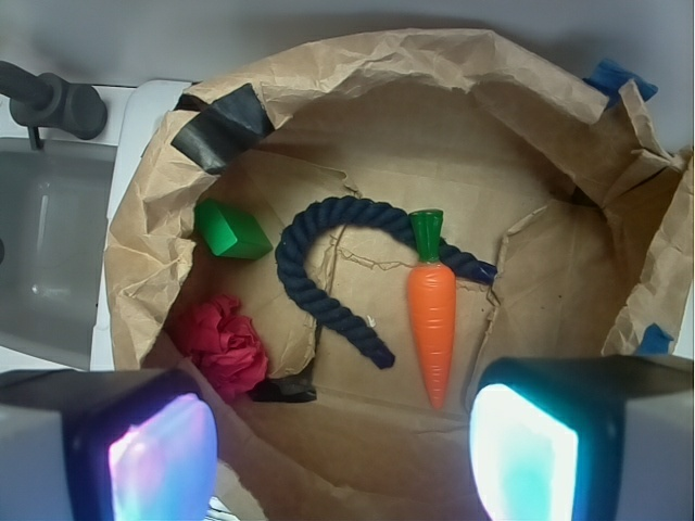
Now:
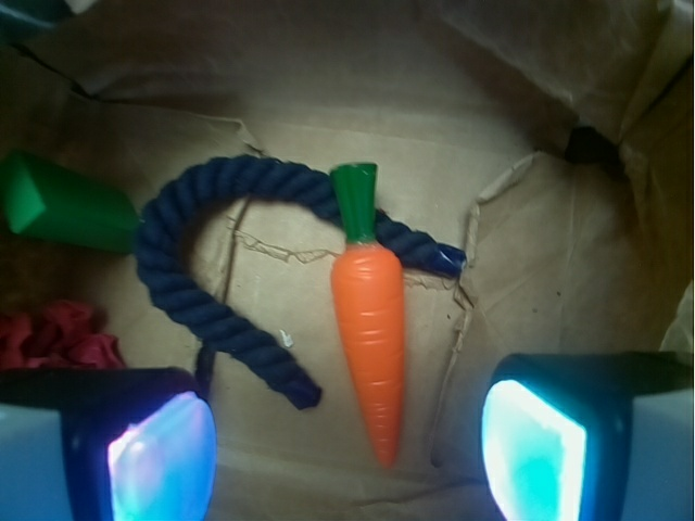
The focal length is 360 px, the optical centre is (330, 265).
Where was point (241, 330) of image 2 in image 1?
[346, 316]
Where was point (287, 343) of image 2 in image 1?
[371, 324]
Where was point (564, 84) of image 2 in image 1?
[570, 168]
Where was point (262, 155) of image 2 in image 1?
[358, 195]
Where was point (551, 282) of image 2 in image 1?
[555, 288]
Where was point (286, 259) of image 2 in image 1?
[371, 267]
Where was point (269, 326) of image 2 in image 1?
[360, 312]
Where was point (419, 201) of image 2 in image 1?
[466, 228]
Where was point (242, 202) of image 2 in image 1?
[342, 226]
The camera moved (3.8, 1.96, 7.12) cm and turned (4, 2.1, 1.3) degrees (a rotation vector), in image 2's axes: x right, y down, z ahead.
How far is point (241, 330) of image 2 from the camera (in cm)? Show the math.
In image 1: (346, 316)
Lens distortion: small
Corrected for the turn = (346, 316) rotated by (-4, -2.1, -1.3) degrees = (334, 342)
Parallax in x = 334 − 241 = 93 px
Pixels from centre = 334 − 330 = 4 px
Depth = (focal length × move right − pixels from centre × move ahead) ÷ parallax = (360 × 3.8 − 4 × 7.12) ÷ 93 = (1368 − 28.48) ÷ 93 = 1339.52 ÷ 93 = 14.4 cm
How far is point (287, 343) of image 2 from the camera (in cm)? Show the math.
In image 1: (371, 324)
Lens distortion: small
Corrected for the turn = (371, 324) rotated by (-4, -2.1, -1.3) degrees = (360, 349)
Parallax in x = 360 − 287 = 73 px
Pixels from centre = 360 − 330 = 30 px
Depth = (focal length × move right − pixels from centre × move ahead) ÷ parallax = (360 × 3.8 − 30 × 7.12) ÷ 73 = (1368 − 213.6) ÷ 73 = 1154.4 ÷ 73 = 15.8 cm
